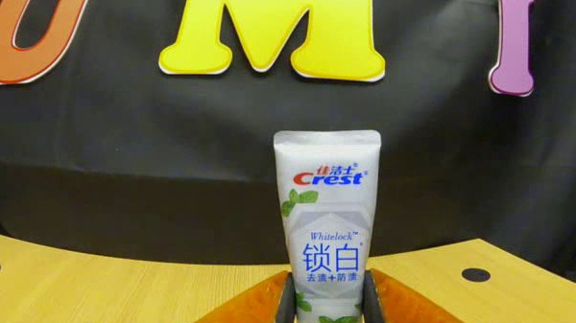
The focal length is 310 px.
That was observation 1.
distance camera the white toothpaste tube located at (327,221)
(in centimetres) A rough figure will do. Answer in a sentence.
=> I'd estimate 12 cm.
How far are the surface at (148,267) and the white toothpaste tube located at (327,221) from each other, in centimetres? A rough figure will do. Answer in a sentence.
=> I get 44 cm.
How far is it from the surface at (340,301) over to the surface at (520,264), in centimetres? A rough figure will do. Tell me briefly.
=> Close to 50 cm.
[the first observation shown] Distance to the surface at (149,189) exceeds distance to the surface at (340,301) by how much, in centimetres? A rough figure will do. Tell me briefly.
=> 32 cm farther.
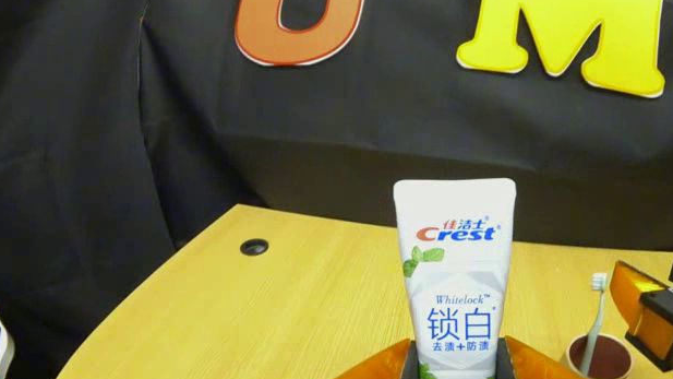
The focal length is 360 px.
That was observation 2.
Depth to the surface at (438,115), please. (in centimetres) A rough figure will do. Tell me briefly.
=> Estimated at 54 cm.
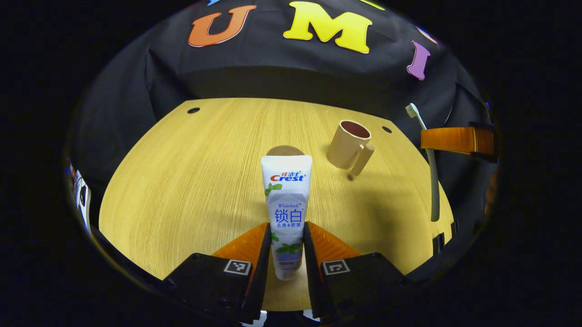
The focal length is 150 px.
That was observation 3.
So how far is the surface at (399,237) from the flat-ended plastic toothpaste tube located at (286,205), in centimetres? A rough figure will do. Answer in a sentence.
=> My estimate is 27 cm.
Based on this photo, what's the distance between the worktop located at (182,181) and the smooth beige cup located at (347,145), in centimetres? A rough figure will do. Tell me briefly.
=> Somewhere around 34 cm.
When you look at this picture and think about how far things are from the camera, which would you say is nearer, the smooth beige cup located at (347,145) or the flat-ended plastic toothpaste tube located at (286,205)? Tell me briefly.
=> The flat-ended plastic toothpaste tube, I think.
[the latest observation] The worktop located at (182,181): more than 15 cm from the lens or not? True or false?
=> true
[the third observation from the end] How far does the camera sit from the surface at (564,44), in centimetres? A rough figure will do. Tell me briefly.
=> Looks like 43 cm.
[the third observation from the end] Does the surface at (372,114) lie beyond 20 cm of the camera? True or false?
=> true
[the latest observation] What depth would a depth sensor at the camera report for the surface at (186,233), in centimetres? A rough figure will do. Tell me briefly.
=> Somewhere near 17 cm.
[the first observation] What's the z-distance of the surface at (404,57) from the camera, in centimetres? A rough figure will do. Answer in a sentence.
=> The surface at (404,57) sits about 46 cm away.
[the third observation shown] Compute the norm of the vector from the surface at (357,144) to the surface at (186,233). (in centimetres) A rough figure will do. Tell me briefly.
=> ~36 cm
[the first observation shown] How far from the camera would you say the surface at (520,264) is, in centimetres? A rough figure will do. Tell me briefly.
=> Estimated at 41 cm.
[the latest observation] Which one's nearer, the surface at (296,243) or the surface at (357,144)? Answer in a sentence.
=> That's the surface at (296,243).
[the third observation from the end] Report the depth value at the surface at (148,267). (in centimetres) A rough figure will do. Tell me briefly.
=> Depth: 44 cm.
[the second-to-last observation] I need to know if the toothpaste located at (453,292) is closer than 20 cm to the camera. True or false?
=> true
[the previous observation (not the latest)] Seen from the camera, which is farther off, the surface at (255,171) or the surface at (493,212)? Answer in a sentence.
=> That's the surface at (255,171).
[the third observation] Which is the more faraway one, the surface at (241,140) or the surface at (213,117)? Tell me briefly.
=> The surface at (213,117), I'd say.
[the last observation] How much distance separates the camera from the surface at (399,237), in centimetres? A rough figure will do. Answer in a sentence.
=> That's 20 cm.
